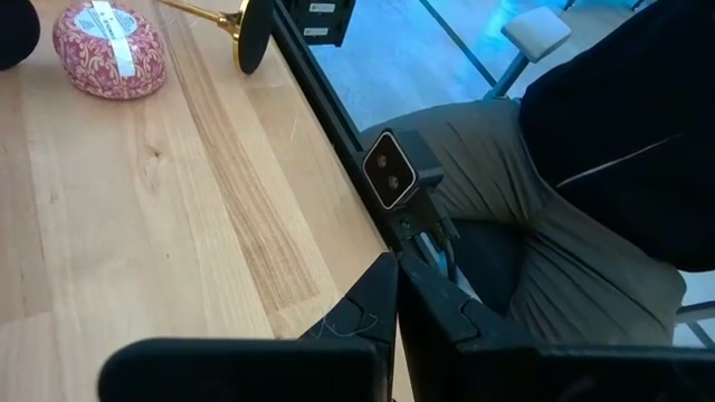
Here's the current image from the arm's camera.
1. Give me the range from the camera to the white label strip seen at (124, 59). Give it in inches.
That's 9.2 in.
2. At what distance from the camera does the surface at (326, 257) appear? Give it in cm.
The depth is 24.4 cm.
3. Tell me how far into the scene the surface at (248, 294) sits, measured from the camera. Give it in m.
The surface at (248, 294) sits about 0.214 m away.
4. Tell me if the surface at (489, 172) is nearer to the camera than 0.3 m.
no
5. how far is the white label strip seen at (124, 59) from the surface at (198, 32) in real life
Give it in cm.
About 10.4 cm apart.
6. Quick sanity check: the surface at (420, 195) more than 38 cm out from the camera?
no
